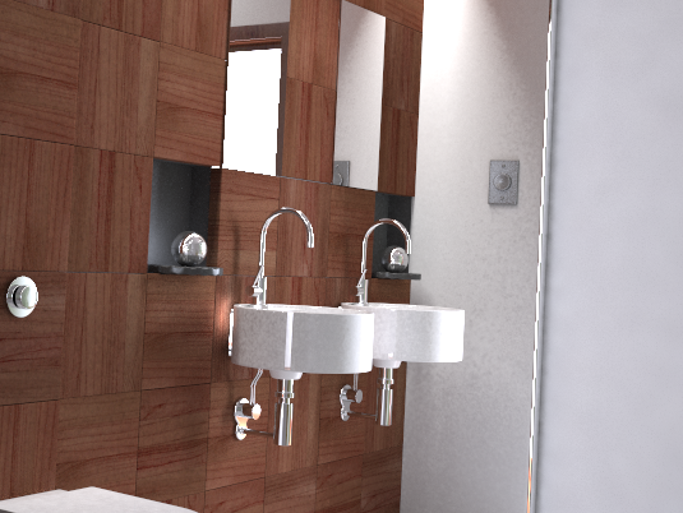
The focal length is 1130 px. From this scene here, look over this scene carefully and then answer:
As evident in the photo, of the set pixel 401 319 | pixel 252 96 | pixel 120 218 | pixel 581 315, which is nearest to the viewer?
pixel 581 315

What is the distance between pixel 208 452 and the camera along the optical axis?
179cm

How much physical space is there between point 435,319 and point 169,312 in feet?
1.55

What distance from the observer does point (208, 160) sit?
1800mm

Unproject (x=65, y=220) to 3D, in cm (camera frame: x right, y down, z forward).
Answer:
(-48, -6, 196)

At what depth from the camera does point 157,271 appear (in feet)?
6.06

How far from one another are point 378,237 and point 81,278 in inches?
23.0

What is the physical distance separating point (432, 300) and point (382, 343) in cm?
10

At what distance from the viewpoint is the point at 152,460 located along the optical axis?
6.04 feet

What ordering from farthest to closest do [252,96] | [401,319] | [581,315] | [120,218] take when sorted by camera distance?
[120,218] → [252,96] → [401,319] → [581,315]

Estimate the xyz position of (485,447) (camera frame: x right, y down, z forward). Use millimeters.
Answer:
(191, 255, 1555)

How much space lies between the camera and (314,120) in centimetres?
170

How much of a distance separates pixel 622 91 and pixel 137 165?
80 centimetres

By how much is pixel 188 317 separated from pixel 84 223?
0.91 feet

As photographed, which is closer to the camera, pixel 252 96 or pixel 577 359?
pixel 577 359

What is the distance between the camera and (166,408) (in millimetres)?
1830

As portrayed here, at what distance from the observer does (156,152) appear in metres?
1.86

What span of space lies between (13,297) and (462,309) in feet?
2.88

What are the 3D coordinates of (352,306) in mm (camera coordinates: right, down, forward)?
(15, 73, 1661)

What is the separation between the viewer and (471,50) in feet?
5.17

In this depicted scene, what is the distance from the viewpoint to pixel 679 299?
1.46 m

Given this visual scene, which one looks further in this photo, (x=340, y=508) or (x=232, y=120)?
(x=232, y=120)

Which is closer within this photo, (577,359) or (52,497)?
(577,359)
